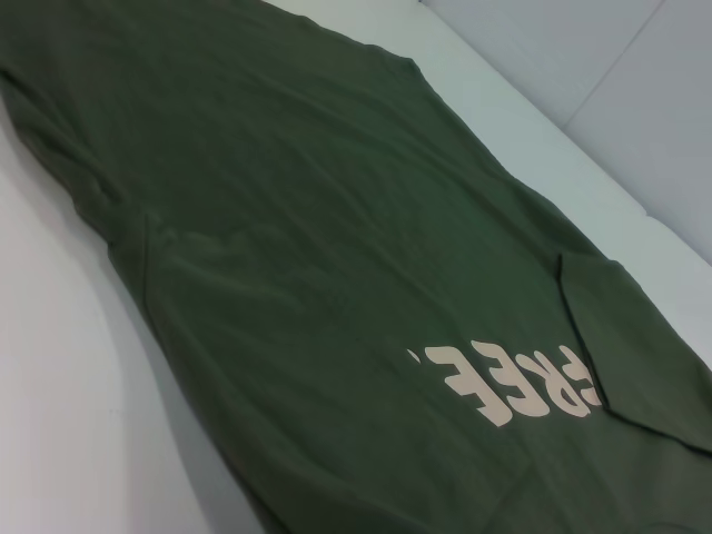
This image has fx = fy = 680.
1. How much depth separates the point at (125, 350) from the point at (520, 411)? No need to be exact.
The point at (520, 411) is 110 millimeters farther back.
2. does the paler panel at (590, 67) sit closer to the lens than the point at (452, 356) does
No.
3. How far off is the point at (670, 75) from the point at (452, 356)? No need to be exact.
It comes to 747 millimeters.
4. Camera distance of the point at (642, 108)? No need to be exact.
About 965 millimeters from the camera.
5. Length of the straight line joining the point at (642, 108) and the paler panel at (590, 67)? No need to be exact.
Best guess: 107 millimeters.
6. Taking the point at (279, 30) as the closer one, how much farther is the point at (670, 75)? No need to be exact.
Roughly 262 millimeters.
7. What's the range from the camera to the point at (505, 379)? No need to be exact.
391 millimeters.
